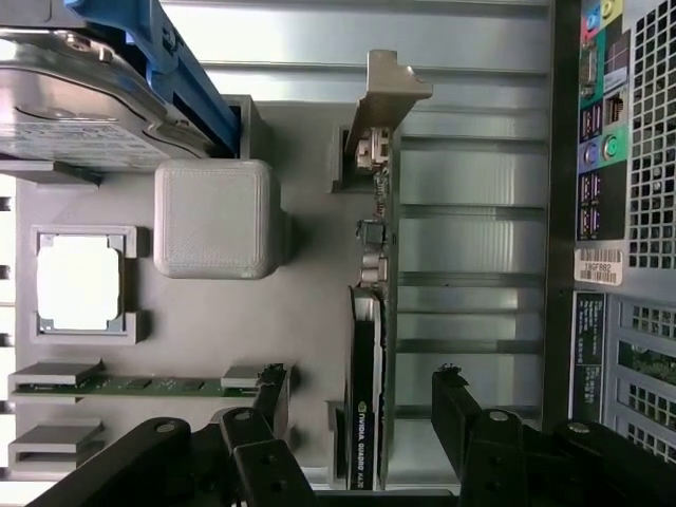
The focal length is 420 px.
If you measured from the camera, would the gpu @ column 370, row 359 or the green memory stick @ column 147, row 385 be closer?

the gpu

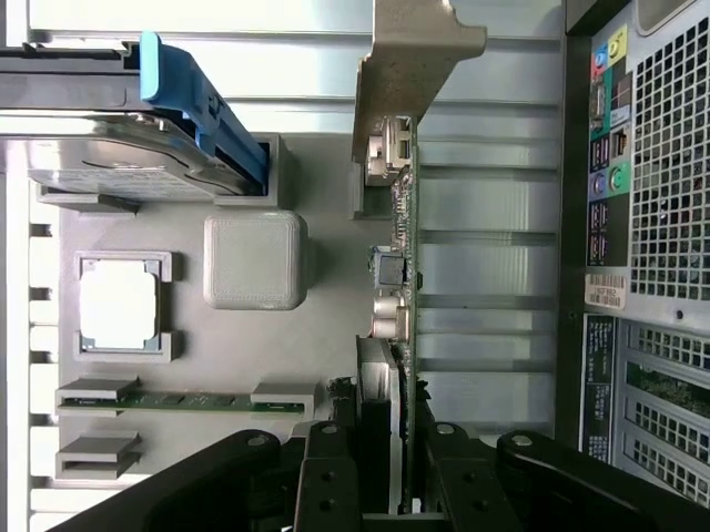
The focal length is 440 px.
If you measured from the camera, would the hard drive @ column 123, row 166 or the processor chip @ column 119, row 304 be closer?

the hard drive

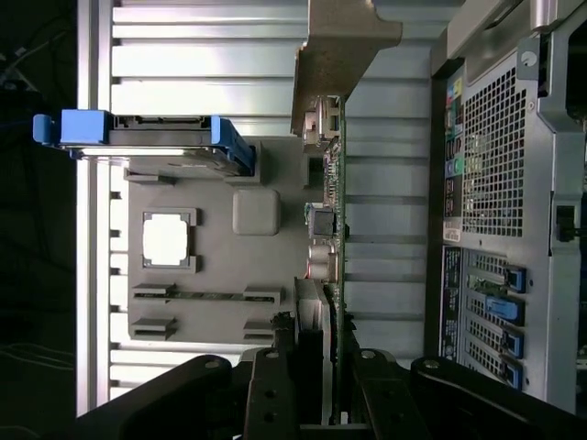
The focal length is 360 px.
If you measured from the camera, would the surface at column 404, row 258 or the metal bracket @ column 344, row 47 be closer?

the metal bracket @ column 344, row 47

